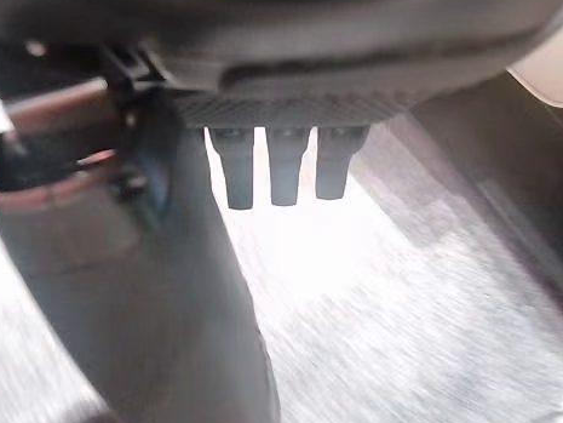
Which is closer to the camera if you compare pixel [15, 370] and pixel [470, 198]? pixel [15, 370]
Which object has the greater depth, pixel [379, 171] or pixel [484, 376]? pixel [379, 171]
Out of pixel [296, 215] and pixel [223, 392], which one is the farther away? pixel [296, 215]
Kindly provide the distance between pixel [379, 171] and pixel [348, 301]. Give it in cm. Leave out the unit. 23.9
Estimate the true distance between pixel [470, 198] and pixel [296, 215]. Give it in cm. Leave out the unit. 30.3
